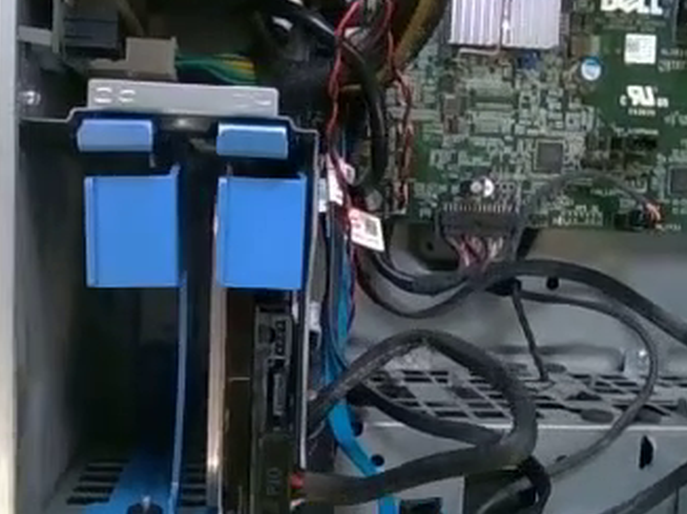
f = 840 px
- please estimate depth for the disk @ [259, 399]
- 203 millimeters
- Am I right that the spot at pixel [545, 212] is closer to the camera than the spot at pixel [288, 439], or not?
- no
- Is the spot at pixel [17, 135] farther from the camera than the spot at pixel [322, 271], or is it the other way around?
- the spot at pixel [322, 271]
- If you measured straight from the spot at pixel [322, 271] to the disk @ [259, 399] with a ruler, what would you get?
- 79 millimeters
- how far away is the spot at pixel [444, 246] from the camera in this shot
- 342 millimeters
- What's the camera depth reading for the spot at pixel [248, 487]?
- 204 millimeters
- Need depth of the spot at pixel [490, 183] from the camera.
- 340 millimeters
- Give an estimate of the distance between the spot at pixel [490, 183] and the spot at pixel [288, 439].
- 174 millimeters
